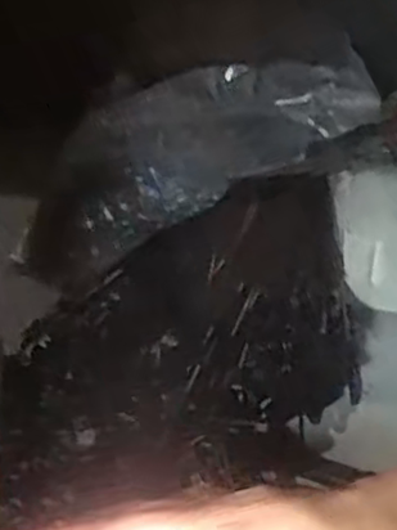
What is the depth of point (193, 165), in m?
0.491
